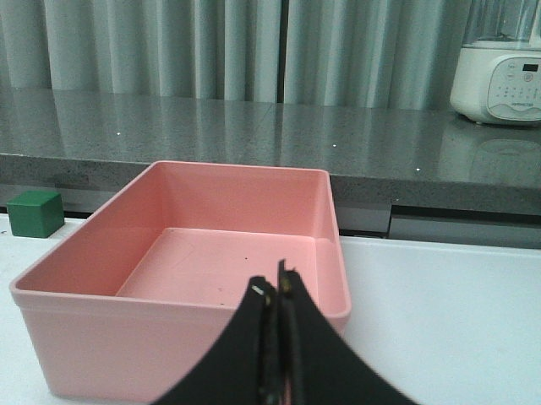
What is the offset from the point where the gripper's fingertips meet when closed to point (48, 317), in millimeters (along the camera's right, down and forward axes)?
(-156, 56, 177)

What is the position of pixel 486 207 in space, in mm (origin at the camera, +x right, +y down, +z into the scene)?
(299, 21, 575)

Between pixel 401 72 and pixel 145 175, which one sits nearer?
pixel 145 175

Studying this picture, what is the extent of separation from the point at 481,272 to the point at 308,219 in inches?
8.99

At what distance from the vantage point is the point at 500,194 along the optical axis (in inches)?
22.26

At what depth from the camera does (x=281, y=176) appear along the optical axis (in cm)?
56.4

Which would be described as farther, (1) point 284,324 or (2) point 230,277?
(2) point 230,277

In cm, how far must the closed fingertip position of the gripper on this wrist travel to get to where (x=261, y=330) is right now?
3.3

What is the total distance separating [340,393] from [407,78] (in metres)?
1.21

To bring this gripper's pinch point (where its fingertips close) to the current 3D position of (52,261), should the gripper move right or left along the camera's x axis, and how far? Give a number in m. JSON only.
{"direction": "left", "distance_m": 0.178}

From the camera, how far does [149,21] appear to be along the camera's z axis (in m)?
1.16

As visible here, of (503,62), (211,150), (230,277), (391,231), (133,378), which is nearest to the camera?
(133,378)

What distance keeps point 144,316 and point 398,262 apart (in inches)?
14.20

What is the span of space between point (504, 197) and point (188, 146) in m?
0.47

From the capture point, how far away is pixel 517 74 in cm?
86.1

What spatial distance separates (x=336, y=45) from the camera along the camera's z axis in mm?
1102

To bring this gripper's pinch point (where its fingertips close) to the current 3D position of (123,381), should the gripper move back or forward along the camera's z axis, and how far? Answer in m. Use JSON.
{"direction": "forward", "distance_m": 0.200}

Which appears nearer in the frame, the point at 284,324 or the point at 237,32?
the point at 284,324

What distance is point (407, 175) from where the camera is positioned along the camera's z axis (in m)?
0.59

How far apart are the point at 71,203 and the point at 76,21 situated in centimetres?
76.1

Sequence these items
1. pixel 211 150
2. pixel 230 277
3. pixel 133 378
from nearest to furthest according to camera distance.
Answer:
pixel 133 378
pixel 230 277
pixel 211 150

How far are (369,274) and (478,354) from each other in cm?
15.0

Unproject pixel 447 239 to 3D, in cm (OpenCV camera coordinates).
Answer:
(26.0, 6.8, 60.7)

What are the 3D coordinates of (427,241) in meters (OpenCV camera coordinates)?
(0.233, 0.072, 0.611)

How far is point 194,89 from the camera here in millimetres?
1213

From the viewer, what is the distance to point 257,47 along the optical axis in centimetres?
115.2

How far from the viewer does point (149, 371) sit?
310 millimetres
